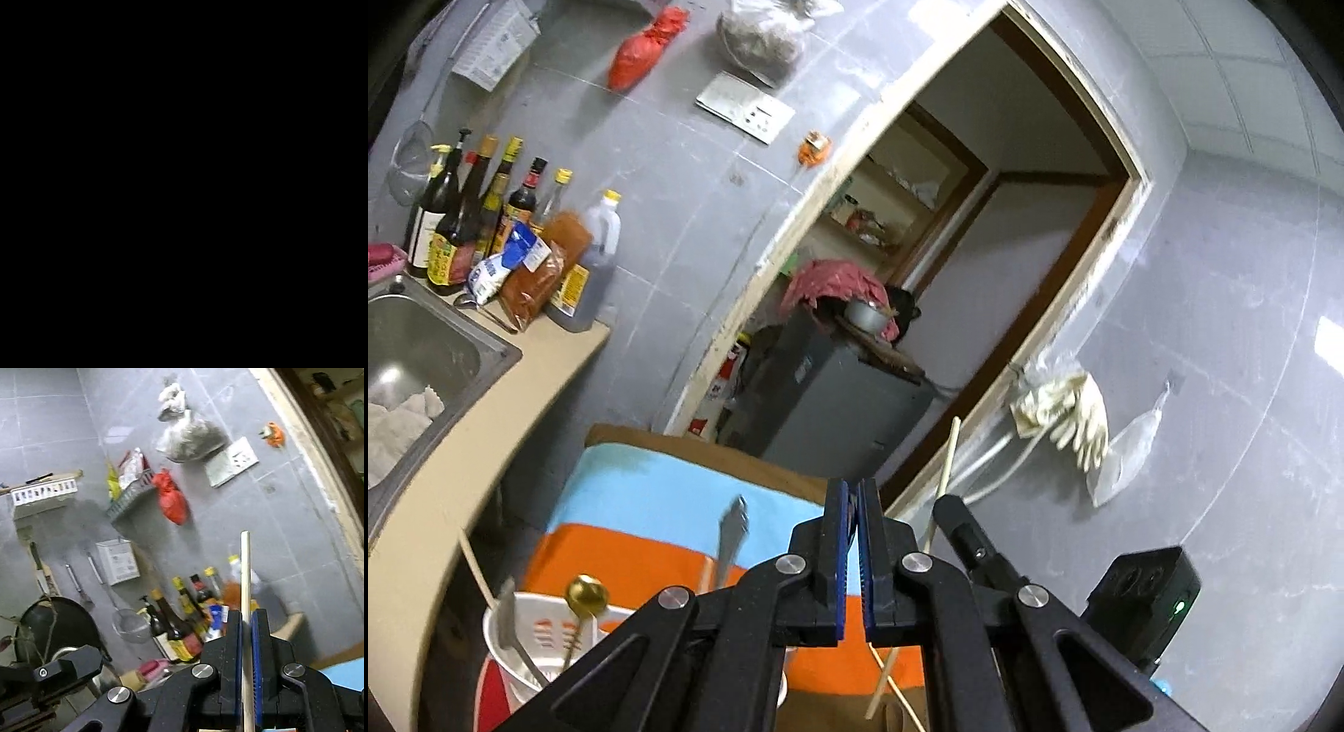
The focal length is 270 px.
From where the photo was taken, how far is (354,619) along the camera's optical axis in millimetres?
637

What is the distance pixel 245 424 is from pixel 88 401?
3.030ft

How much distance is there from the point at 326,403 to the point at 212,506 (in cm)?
141.9

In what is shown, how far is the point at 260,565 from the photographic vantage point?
79.5 cm

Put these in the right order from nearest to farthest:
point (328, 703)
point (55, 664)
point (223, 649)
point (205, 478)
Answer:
1. point (328, 703)
2. point (223, 649)
3. point (55, 664)
4. point (205, 478)

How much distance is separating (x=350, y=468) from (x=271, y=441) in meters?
1.248

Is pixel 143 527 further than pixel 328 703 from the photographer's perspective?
Yes

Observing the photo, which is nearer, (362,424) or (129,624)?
(129,624)

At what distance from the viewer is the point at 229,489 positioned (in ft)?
2.589

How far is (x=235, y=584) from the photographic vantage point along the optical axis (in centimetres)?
77.0

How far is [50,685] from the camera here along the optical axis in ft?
0.431

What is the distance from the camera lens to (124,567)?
96.9 centimetres

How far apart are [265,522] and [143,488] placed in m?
0.431

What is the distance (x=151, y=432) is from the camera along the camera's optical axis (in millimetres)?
937

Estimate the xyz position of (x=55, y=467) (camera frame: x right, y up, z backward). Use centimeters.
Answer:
(-53.9, 32.9, -98.7)

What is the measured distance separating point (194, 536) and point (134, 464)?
13.76 inches

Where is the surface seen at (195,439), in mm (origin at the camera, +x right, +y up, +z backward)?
(29, 311, -720)

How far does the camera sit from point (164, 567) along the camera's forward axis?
108.8cm

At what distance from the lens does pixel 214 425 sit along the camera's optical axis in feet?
2.388

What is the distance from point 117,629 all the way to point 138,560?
0.283 m

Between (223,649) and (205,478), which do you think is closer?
(223,649)

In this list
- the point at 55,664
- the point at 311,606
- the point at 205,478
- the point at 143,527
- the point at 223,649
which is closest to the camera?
the point at 223,649

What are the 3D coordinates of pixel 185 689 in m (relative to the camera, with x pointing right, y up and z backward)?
(-0.001, -0.040, -0.070)
